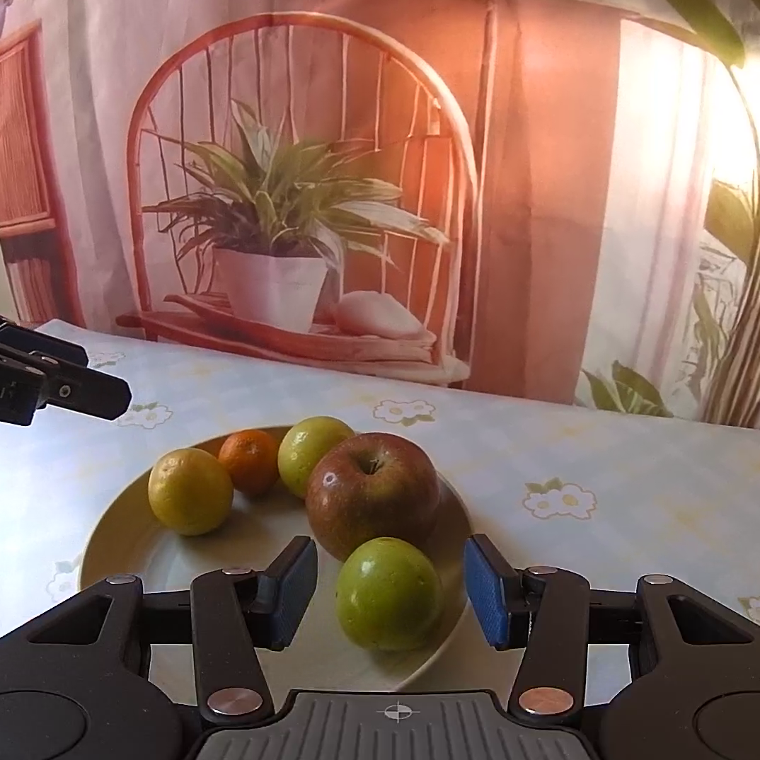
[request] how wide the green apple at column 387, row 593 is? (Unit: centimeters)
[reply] 4.4 centimeters
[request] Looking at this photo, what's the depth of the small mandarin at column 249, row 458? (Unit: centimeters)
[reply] 29.0 centimeters
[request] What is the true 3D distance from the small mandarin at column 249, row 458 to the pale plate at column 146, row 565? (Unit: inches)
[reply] 3.3 inches
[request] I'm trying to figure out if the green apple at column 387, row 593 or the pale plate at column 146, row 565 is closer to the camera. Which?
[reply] The green apple
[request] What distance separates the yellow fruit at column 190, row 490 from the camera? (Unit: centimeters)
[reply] 25.6 centimeters
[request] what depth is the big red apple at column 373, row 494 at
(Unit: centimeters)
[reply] 23.0 centimeters
